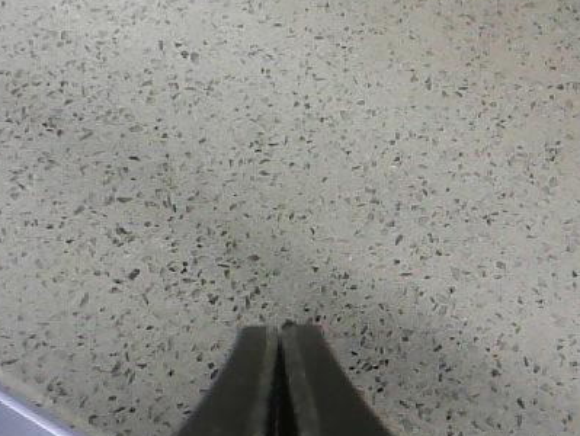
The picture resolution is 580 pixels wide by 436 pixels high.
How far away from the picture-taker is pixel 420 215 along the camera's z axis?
227 mm

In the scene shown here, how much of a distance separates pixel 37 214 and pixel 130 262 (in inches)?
1.24

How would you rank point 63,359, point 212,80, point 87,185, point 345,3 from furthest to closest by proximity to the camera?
point 345,3, point 212,80, point 87,185, point 63,359

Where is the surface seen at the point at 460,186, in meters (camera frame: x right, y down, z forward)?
(0.055, -0.010, 0.233)

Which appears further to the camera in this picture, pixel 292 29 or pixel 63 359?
pixel 292 29

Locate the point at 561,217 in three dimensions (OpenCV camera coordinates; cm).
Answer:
(8.7, 0.0, 23.3)

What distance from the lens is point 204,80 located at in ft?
0.780

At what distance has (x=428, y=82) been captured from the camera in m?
0.250

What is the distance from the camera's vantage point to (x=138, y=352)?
0.649 feet

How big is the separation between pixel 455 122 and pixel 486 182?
0.024 metres

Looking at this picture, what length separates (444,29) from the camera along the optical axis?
0.260 m

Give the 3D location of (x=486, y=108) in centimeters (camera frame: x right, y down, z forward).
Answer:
(6.8, -3.8, 24.8)

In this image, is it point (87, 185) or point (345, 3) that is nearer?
point (87, 185)

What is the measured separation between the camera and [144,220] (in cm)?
21.4

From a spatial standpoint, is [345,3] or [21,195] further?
[345,3]

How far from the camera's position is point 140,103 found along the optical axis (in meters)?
0.231

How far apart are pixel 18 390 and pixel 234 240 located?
7.2 cm

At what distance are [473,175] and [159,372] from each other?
4.64 inches

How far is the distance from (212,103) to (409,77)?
6.9 cm

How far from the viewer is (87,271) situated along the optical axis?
0.674 ft

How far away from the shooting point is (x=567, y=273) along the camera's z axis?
0.736ft

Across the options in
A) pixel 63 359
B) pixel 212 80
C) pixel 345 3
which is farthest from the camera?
pixel 345 3

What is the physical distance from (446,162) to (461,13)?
64 mm
